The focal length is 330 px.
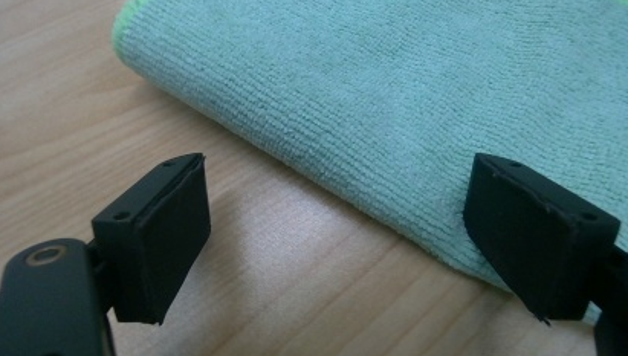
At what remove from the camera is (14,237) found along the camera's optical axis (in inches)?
4.15

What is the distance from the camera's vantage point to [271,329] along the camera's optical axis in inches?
3.69

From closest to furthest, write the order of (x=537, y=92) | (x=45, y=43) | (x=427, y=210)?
(x=427, y=210) → (x=537, y=92) → (x=45, y=43)

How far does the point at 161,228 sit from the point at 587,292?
85 mm

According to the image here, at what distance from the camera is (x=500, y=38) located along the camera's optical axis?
12.1 cm

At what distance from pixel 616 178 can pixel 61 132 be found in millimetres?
181

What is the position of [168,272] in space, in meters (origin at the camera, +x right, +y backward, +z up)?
(-0.031, -0.070, -0.020)

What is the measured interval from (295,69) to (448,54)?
2.27 inches

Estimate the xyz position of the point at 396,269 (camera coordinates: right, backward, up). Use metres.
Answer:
(0.025, -0.099, -0.028)

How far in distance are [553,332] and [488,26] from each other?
0.106 metres

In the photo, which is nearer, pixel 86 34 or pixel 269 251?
pixel 269 251

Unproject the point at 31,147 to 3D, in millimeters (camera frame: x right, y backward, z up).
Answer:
(-102, -118, 11)

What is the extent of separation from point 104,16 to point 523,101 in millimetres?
169

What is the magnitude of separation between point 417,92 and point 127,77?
110 mm

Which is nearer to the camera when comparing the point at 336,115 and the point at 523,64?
the point at 336,115

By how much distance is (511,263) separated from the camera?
7.4 centimetres

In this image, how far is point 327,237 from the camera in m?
0.104

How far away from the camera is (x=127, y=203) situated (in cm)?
6.5

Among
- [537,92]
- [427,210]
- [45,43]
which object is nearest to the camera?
[427,210]

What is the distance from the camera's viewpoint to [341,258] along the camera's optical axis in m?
0.101

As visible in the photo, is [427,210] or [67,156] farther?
[67,156]

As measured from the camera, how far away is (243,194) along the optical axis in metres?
0.110

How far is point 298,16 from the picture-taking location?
4.47 inches
